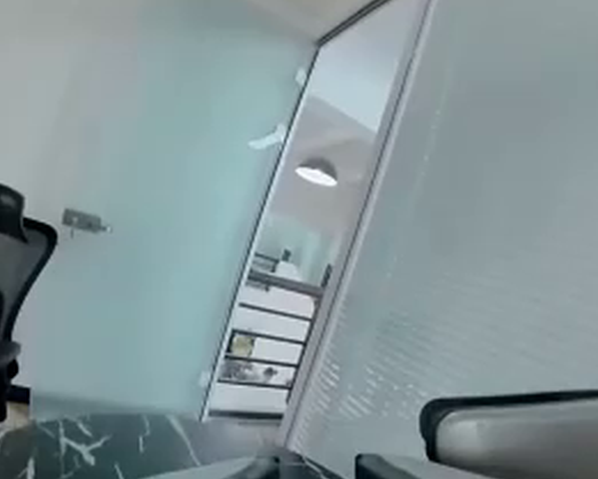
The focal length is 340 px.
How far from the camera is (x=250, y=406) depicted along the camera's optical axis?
221.1 cm

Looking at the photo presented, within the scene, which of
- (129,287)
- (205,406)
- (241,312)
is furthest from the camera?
(241,312)

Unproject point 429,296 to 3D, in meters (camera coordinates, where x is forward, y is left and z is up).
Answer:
(0.728, -0.290, -0.123)

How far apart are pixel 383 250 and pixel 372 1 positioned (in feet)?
4.456

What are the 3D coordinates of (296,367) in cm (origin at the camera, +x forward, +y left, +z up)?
(240.5, 2.3, -93.3)

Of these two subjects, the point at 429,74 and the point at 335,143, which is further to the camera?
the point at 335,143

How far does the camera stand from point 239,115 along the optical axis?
5.817 ft

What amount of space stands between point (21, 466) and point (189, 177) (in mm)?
1444

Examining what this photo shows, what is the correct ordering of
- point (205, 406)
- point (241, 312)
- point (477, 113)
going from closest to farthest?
point (477, 113) < point (205, 406) < point (241, 312)

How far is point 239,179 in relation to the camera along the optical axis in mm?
1801

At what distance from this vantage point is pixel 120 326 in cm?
155.6

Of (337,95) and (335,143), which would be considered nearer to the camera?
(337,95)

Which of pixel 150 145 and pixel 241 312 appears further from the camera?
pixel 241 312

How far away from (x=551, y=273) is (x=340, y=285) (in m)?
0.585

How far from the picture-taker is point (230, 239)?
5.914 ft

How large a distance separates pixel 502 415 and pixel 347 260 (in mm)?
931

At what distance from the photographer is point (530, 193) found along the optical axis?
23.74 inches

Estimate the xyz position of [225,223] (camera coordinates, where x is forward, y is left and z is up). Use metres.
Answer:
(1.783, 0.377, 0.086)

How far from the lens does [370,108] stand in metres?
2.328

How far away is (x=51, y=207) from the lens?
1.394 m

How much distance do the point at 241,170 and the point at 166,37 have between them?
0.759m

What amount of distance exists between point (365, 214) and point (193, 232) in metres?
0.998

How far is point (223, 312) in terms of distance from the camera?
180.8cm
